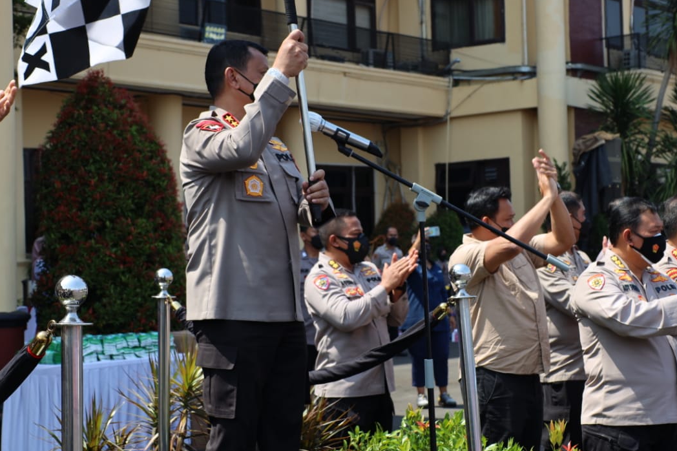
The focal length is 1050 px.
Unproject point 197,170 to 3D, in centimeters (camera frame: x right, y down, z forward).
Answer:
(-57, -22, 422)

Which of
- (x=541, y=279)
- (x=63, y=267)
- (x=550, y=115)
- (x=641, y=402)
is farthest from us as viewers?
(x=550, y=115)

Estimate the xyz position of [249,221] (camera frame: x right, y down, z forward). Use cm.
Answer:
(-36, -2, 419)

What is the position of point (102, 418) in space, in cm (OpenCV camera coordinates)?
(-152, 124, 672)

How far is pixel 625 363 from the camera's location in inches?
205

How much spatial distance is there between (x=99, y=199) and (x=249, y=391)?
563 cm

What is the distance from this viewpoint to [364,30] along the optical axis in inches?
800

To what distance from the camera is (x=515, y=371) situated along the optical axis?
5.94 meters

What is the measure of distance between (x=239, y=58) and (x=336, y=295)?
86.2 inches

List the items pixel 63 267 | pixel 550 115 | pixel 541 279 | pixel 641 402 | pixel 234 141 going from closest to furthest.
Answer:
pixel 234 141 < pixel 641 402 < pixel 541 279 < pixel 63 267 < pixel 550 115

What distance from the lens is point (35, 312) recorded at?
32.4 ft

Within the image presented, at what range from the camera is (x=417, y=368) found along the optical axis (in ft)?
37.6

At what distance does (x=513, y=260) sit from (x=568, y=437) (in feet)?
4.22

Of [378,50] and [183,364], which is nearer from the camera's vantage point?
[183,364]

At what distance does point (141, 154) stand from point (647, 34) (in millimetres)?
13409

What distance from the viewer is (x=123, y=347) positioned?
882cm

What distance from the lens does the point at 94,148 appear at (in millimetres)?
9598

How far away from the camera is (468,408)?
14.7ft

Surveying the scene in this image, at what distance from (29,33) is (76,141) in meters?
4.72

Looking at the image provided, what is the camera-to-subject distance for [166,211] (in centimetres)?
980

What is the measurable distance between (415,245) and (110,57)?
1978 mm

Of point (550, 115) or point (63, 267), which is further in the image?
point (550, 115)
